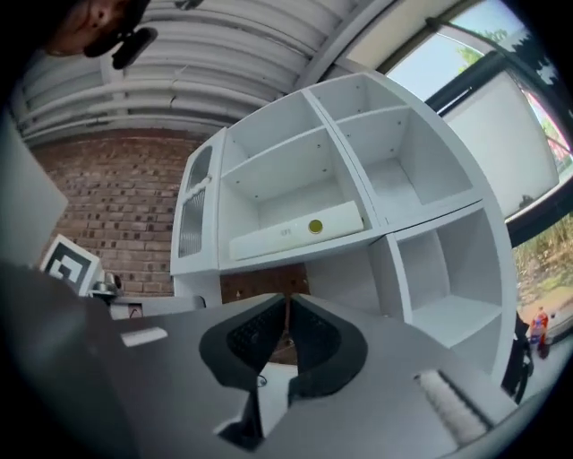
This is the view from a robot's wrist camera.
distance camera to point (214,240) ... 14 in
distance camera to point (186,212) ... 18 in
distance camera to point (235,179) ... 18 in
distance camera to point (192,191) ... 18 in
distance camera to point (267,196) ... 24 in
